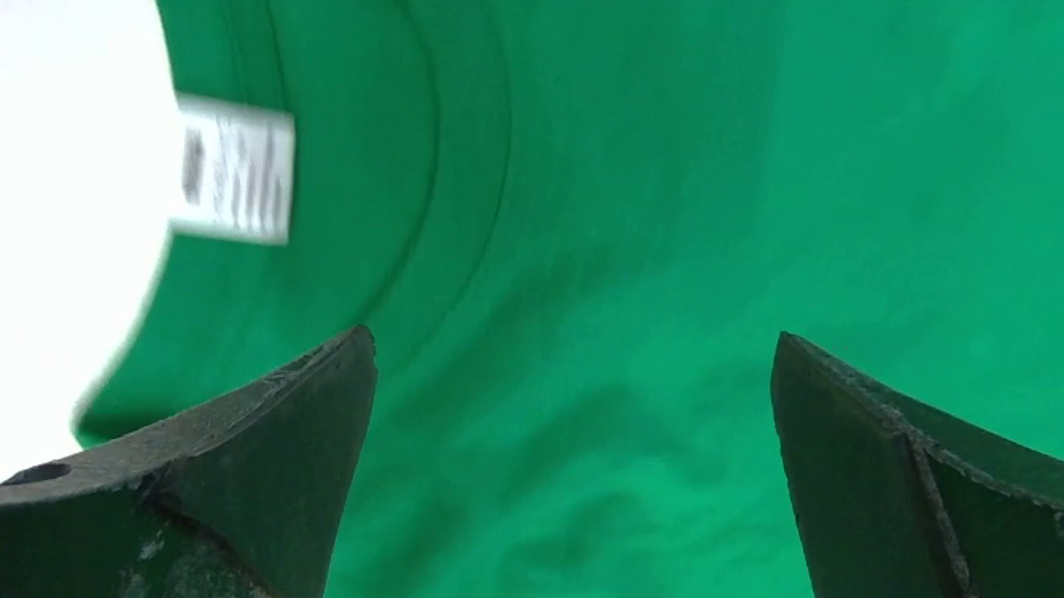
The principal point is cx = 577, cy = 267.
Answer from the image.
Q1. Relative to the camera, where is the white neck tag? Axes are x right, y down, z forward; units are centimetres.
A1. (-9.3, -1.7, 18.6)

